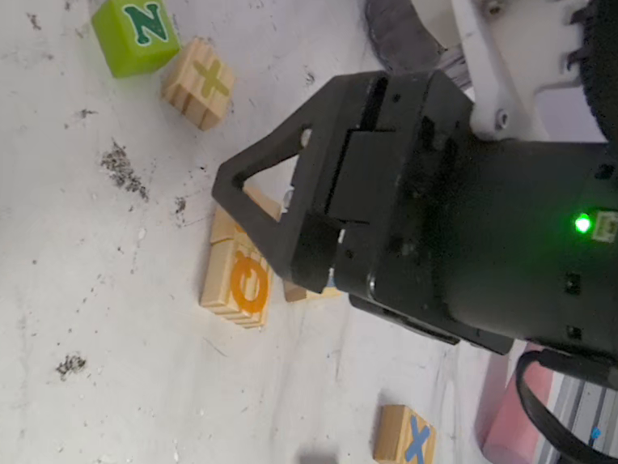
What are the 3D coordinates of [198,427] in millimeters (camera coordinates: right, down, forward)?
(-49, 81, 235)

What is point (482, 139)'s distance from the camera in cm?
19.5

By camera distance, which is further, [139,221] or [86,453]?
[139,221]

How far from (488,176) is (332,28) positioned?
23.2 cm

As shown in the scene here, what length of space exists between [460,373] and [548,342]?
0.234m

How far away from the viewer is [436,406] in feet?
1.211

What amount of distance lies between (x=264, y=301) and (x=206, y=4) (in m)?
0.156

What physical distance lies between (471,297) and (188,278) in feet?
0.399

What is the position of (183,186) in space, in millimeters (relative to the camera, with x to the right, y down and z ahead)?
(-62, -21, 258)

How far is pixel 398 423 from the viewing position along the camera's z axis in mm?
320

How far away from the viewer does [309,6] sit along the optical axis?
36.8cm

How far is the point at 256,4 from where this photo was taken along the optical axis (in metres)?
0.329

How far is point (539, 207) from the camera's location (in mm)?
169

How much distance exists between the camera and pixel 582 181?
0.167 m

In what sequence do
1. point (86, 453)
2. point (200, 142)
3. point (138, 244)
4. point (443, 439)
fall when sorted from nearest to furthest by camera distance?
point (86, 453), point (138, 244), point (200, 142), point (443, 439)

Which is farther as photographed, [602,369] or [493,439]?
[493,439]

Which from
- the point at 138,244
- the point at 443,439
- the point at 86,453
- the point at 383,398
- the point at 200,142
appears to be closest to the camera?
the point at 86,453

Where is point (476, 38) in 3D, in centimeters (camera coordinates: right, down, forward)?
(5.1, -5.9, 20.2)

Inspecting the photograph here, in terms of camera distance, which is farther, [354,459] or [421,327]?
[354,459]

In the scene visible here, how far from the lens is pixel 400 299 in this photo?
6.90 inches

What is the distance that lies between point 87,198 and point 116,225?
0.017m

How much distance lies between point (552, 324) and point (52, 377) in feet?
0.531

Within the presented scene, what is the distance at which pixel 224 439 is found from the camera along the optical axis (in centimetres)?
24.4
